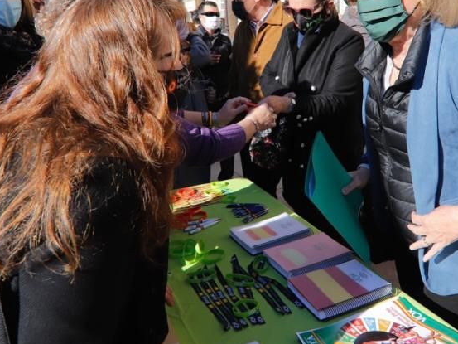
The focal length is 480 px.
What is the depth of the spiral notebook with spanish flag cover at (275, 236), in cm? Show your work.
Edges: (237, 243), (304, 223)
Actual size parallel to the image plane ≈ 28.1 cm
Size in the image = √((304 - 237)² + (243 - 223)²) = 70 px
Depth = focal length · actual size / size in the image = 480 · 28.1 / 70 = 192.7 cm
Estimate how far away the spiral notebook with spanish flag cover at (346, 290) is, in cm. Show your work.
Edges: (287, 280), (392, 292)
Actual size parallel to the image plane ≈ 32.7 cm
Size in the image = √((392 - 287)² + (292 - 280)²) = 106 px
Depth = focal length · actual size / size in the image = 480 · 32.7 / 106 = 148.1 cm
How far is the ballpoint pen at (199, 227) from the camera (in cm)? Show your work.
Edges: (183, 230), (220, 221)
Actual size parallel to the image plane ≈ 16.7 cm
Size in the image = √((220 - 183)² + (230 - 221)²) = 38 px
Depth = focal length · actual size / size in the image = 480 · 16.7 / 38 = 210.9 cm
